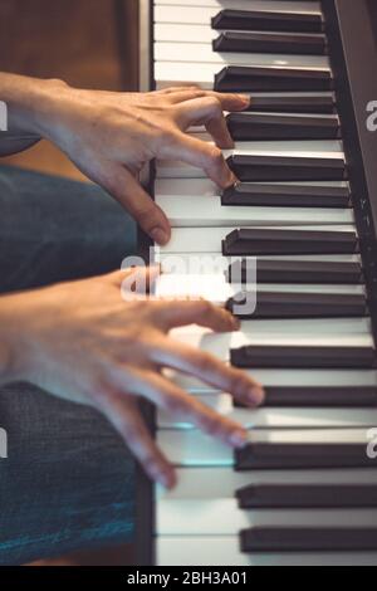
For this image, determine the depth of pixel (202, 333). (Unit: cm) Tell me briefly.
From the lens, pixel (202, 333) is about 68.5 cm away.

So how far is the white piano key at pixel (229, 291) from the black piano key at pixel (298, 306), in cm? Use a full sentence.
The white piano key at pixel (229, 291) and the black piano key at pixel (298, 306) are 4.7 cm apart.

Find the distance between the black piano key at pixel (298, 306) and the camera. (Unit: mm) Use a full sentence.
The black piano key at pixel (298, 306) sits 697 mm from the camera.

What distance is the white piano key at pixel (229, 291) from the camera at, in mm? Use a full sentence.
Measured from the camera, the white piano key at pixel (229, 291) is 702 mm away.

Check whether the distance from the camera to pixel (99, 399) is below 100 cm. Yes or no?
yes

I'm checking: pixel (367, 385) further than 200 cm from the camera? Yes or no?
no

